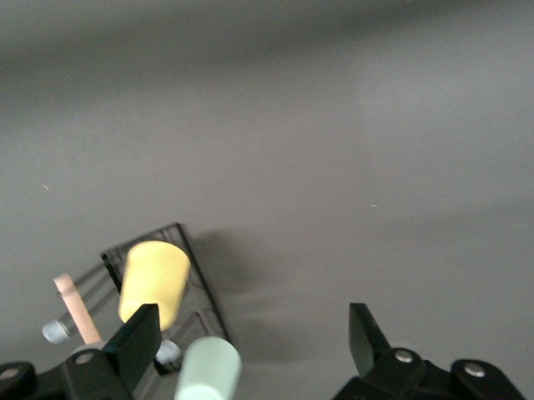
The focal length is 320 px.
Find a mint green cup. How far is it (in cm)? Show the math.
Location: (210, 370)
Endpoints: (181, 365), (238, 378)
Span in the image = sqrt((238 - 181)^2 + (378 - 365)^2) = 58 px
True span: about 7.5 cm
Distance from the camera = focal length * true span / span in the image = 320 * 7.5 / 58 = 41.4 cm
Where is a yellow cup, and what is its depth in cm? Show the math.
Location: (156, 280)
Endpoints: (123, 278), (185, 290)
Span in the image = sqrt((185 - 123)^2 + (290 - 278)^2) = 63 px
True span: about 7.2 cm
Distance from the camera = focal length * true span / span in the image = 320 * 7.2 / 63 = 36.6 cm
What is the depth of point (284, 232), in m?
0.480
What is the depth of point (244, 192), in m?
0.471
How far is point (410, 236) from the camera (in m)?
0.474
